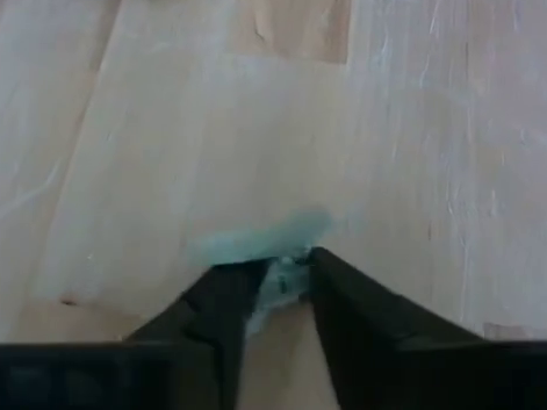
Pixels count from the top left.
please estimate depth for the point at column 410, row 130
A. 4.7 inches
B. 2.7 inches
A

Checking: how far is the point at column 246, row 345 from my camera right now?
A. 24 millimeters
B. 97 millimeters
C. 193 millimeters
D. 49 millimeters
B

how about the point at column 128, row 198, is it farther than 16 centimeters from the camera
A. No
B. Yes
A

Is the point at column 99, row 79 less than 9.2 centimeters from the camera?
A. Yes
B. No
B

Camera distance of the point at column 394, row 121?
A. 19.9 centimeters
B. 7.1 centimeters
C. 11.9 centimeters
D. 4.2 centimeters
C

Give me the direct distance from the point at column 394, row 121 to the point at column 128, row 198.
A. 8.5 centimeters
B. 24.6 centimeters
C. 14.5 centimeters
A

